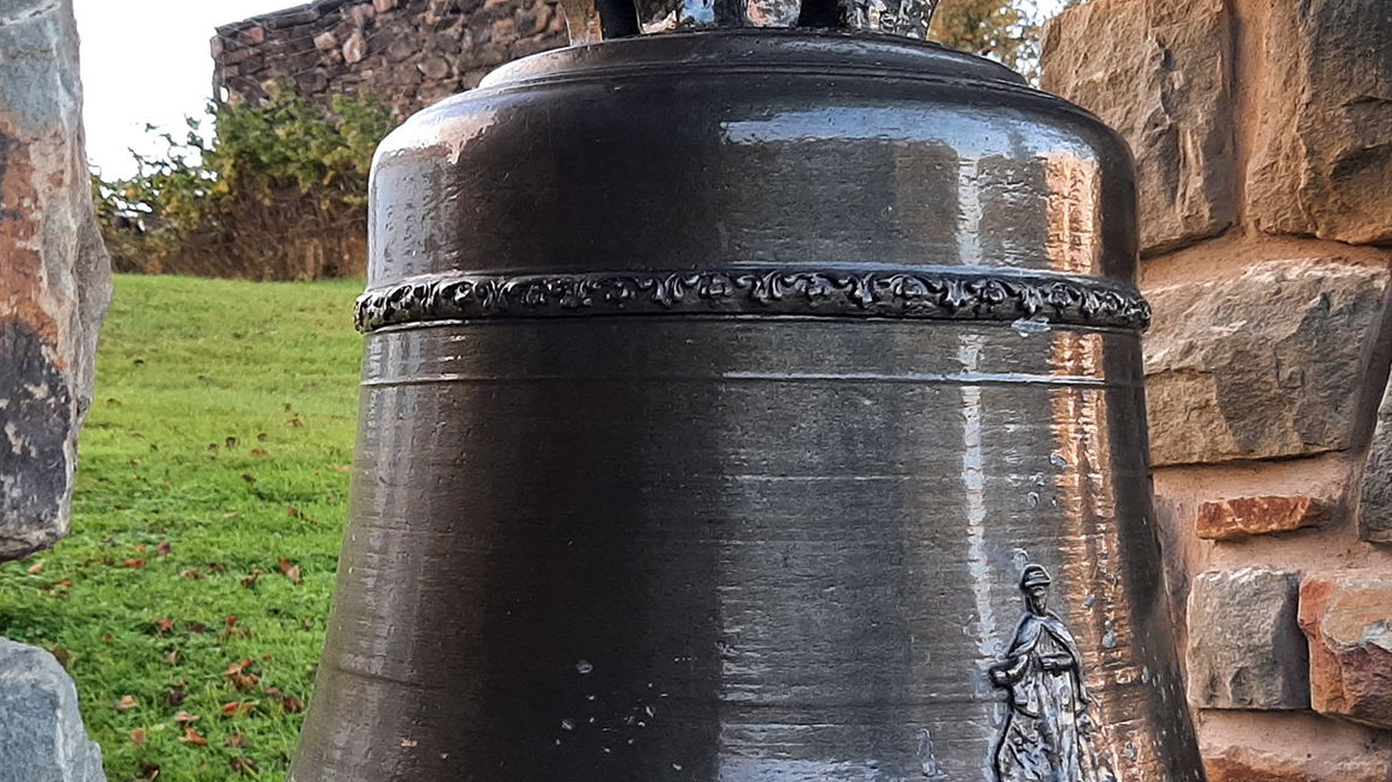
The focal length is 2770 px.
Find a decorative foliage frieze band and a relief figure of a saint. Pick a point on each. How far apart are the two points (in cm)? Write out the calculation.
Decorative foliage frieze band: at (765, 299), depth ≈ 143.0 cm
Relief figure of a saint: at (1048, 715), depth ≈ 148.4 cm
Gap in the image plane ≈ 26.4 cm
Depth gap = 148.4 − 143.0 = 5.4 cm
Total distance = √(gap in the image plane² + depth gap²) = √(26.4² + 5.4²) = 26.9 cm
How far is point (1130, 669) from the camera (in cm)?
155.3
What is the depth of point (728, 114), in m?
1.433
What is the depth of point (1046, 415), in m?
1.514
